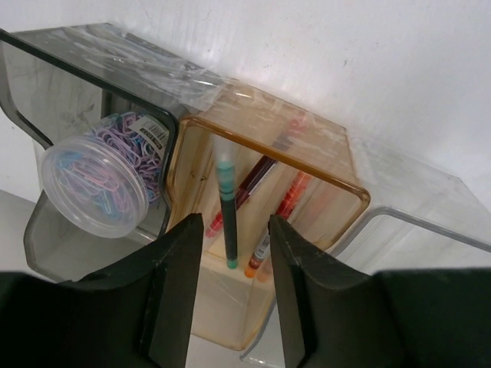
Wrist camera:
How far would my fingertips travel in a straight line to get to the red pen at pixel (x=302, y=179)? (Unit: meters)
0.055 m.
